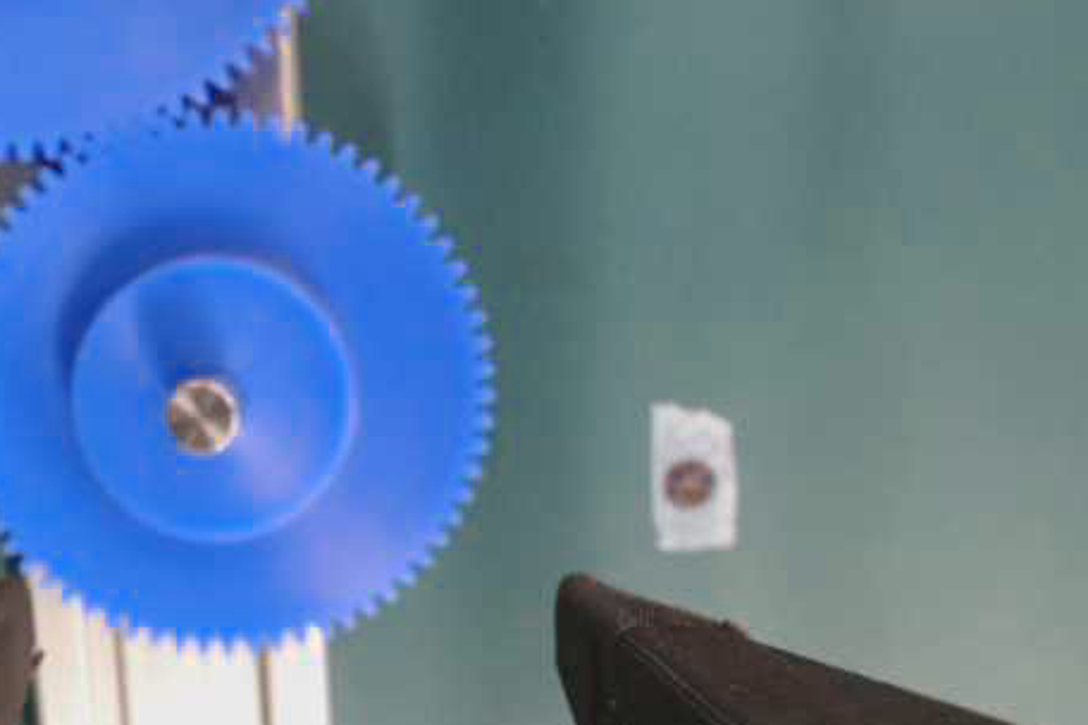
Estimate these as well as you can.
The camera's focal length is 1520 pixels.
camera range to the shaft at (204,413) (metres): 0.253
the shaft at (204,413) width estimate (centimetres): 1.2
